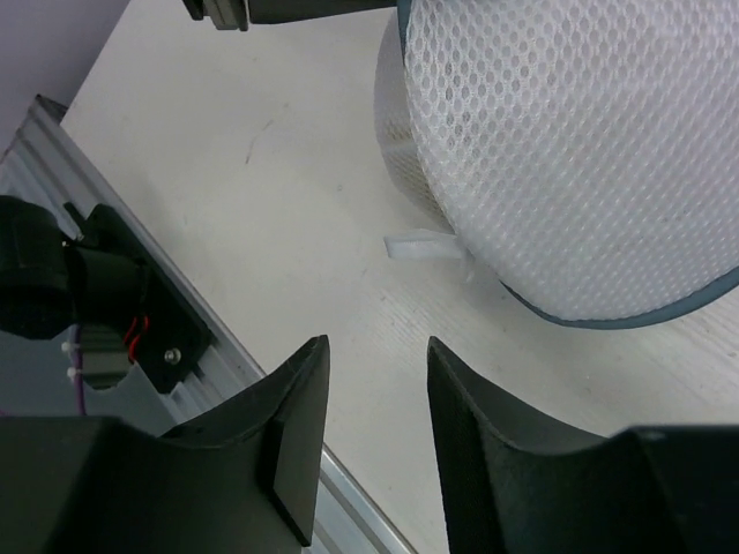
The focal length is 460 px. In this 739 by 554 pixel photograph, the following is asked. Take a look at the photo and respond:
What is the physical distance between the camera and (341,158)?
34.6 cm

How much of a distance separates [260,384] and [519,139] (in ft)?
0.327

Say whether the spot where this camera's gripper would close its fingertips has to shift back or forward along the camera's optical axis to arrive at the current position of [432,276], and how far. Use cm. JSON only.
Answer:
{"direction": "forward", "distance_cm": 15.5}

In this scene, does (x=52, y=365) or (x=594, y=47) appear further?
(x=52, y=365)

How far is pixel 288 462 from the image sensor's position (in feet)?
0.278

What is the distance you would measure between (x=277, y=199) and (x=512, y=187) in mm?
259

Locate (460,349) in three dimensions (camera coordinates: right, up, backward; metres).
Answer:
(0.052, -0.042, -0.292)

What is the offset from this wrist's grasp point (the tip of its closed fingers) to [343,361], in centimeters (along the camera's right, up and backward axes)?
(-2.4, -3.7, -17.6)

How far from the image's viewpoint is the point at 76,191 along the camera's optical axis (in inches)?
18.61

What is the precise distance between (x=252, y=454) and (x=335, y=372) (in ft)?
0.874

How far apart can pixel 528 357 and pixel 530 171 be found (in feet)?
0.533

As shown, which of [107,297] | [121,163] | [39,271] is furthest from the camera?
[121,163]

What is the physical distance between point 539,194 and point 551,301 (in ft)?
0.137

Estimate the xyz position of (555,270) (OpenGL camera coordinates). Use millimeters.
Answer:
(61, 5, -157)

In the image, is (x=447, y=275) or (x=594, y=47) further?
(x=447, y=275)

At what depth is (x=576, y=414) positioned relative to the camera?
260 millimetres

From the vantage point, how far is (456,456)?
0.090 m

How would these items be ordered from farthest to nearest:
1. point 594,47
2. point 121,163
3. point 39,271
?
point 121,163, point 39,271, point 594,47

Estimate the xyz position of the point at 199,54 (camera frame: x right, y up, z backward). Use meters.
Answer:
(-0.170, 0.217, -0.425)

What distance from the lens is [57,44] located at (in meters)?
0.493

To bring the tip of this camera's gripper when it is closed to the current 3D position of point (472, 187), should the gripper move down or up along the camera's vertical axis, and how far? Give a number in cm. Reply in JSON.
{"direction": "up", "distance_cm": 4.8}

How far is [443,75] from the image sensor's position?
4.97 inches

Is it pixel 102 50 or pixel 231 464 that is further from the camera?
pixel 102 50

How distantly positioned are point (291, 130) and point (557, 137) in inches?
10.93

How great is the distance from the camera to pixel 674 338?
0.800 ft

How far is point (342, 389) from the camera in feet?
1.060

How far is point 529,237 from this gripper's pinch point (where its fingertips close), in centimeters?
6.1
